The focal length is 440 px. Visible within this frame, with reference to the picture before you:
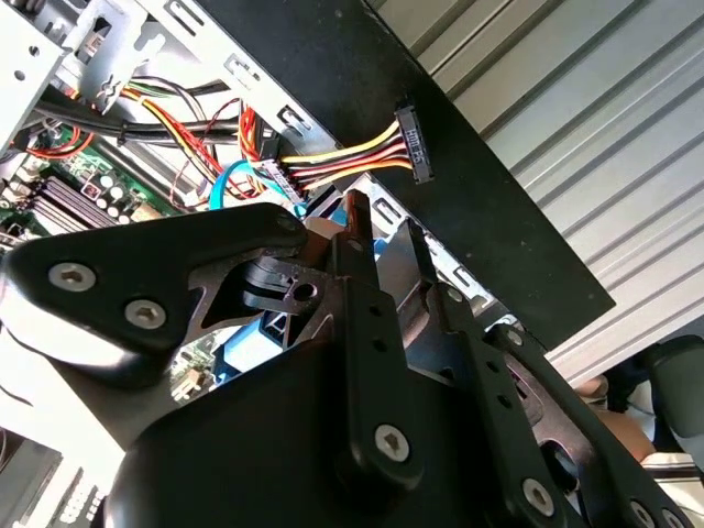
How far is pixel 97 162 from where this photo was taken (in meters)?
0.30

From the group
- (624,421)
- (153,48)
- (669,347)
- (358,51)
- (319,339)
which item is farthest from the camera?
(669,347)

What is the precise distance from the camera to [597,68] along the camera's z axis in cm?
30.1

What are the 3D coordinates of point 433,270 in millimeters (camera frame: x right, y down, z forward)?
(26, 2, 134)

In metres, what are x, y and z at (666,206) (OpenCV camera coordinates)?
(0.263, -0.046, 0.359)

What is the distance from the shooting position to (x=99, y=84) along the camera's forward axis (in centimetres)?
23.5

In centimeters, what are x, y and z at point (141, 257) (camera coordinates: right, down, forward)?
(-3.8, -0.1, 7.9)

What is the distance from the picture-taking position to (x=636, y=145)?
0.33m

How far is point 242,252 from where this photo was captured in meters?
0.10

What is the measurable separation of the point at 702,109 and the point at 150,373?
40.6 cm

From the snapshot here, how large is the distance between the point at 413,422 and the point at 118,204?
1.005 feet

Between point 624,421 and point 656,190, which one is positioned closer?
point 656,190

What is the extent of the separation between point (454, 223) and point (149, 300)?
0.12 meters

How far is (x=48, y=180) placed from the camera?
0.978 ft

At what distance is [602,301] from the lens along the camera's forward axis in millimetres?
185

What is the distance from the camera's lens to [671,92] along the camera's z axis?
312 mm

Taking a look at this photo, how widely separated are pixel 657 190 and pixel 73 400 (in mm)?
417

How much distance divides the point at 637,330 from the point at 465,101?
0.29 m

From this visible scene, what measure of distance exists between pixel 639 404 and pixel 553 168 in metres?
0.61

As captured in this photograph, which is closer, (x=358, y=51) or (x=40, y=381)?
(x=40, y=381)

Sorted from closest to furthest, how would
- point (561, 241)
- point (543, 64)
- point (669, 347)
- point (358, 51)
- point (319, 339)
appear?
point (319, 339)
point (358, 51)
point (561, 241)
point (543, 64)
point (669, 347)

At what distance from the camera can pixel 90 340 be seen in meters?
0.06
